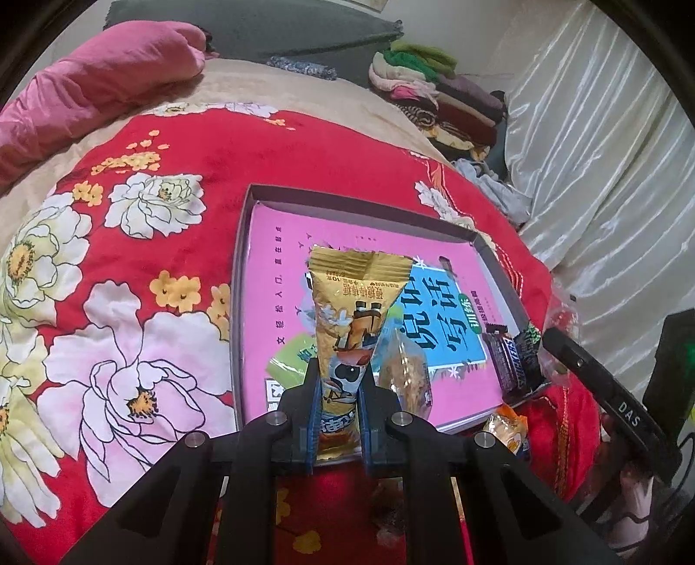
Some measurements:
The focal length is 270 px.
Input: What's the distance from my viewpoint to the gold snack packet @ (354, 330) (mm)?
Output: approximately 95 millimeters
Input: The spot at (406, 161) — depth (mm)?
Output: approximately 506 millimeters
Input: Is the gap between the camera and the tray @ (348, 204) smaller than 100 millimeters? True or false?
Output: false
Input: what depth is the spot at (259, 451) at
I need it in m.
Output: approximately 0.063 meters
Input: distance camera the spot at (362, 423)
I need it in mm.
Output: approximately 84 millimeters
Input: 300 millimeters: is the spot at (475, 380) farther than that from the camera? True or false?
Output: false
